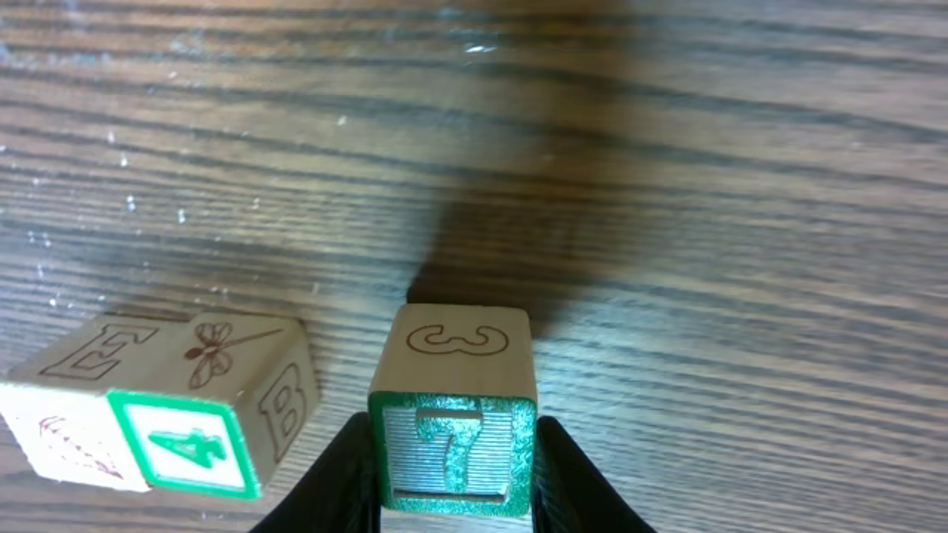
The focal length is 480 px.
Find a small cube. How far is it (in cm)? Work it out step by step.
Position in the image: (452, 393)
Endpoints: (369, 405), (534, 412)
Apparent span = √((534 - 369)² + (412 - 405)²) = 165 px
Actual span ≈ 2.9 cm
Depth = focal length × actual span / apparent span = 480 × 2.9 / 165 = 8.4 cm
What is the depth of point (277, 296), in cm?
11.9
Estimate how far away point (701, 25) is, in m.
0.079
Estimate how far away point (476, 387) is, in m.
0.084
